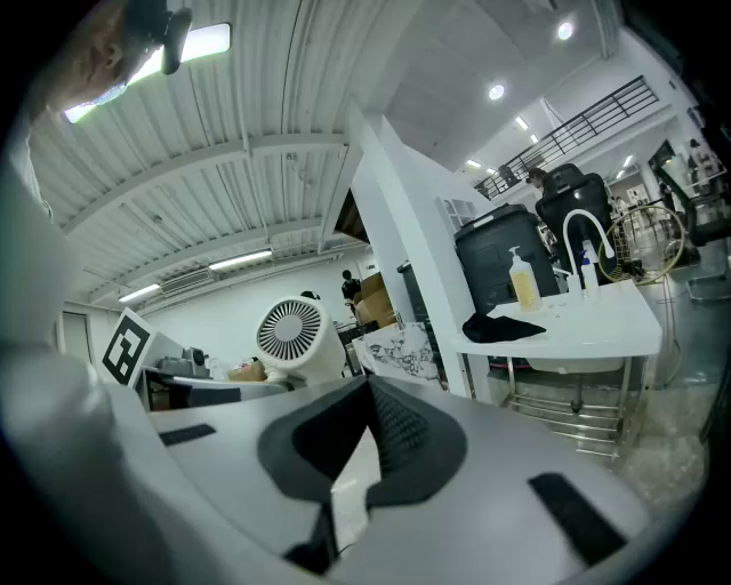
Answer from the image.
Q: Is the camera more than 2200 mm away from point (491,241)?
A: Nope
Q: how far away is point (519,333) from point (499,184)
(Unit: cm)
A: Estimated: 598.9 cm.
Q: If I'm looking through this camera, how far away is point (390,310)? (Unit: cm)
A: I'd estimate 219.4 cm.
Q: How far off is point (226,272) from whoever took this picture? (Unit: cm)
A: Looks like 365.8 cm.
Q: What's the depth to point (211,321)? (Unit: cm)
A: About 335.4 cm from the camera.
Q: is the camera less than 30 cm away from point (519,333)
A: Nope
